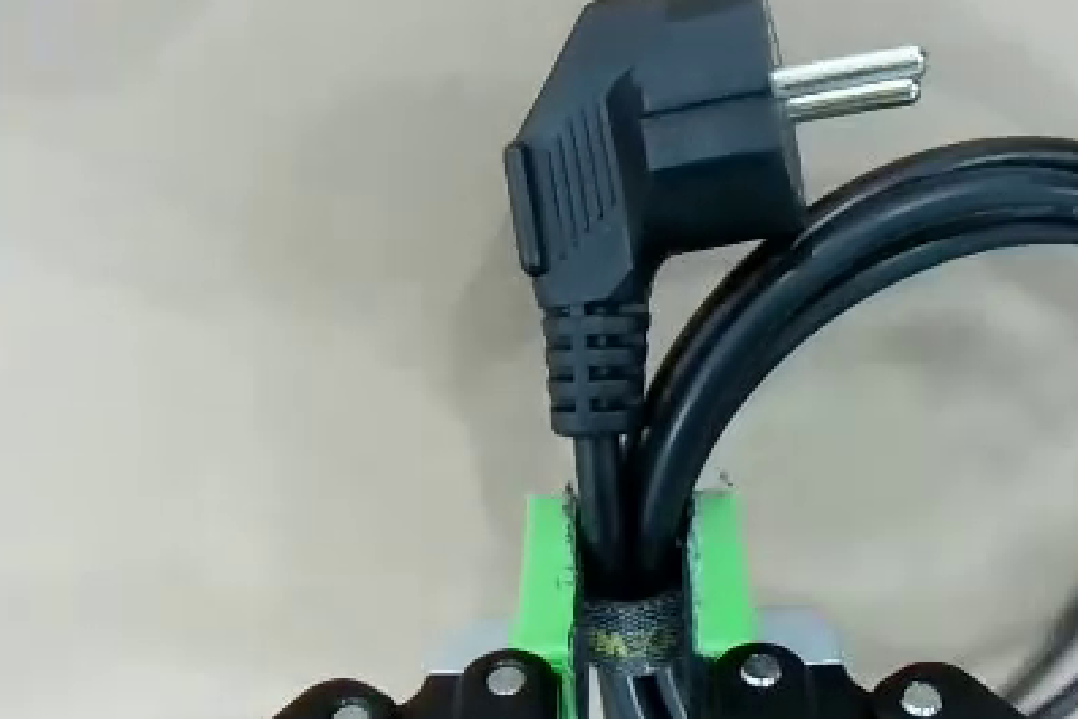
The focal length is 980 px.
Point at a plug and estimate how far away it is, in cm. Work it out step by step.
Position in the image: (653, 150)
Edge pixels: (549, 80), (741, 243)
Apparent size = sqrt((741 - 549)^2 + (243 - 80)^2) = 252 px
Actual size: about 3.4 cm
Depth = focal length * actual size / apparent size = 980 * 3.4 / 252 = 13.2 cm
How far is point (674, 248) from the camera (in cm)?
13.3
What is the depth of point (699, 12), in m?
0.123
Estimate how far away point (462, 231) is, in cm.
17.3
